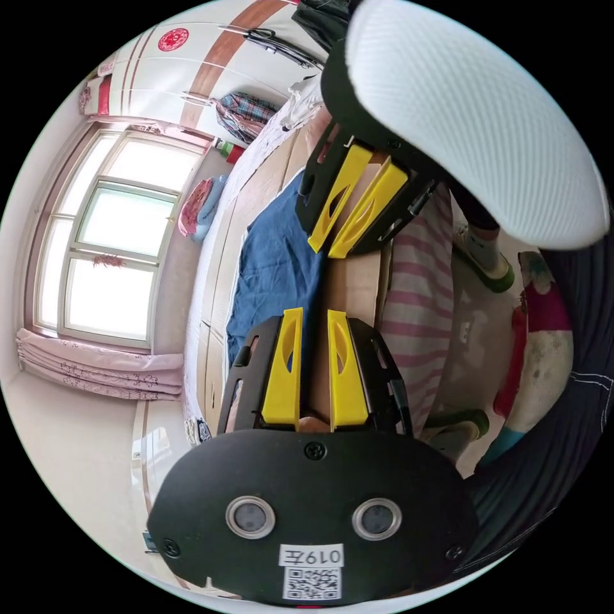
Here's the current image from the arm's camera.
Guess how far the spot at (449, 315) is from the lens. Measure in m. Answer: Looks like 0.386 meters.
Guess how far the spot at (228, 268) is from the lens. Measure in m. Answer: Looks like 0.874 meters.
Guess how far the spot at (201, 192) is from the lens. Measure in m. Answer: Looks like 2.009 meters.
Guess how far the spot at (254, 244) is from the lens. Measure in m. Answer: Looks like 0.511 meters.
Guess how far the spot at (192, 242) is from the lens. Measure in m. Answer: Looks like 2.620 meters.
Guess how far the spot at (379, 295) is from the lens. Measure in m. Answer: Looks like 0.250 meters.
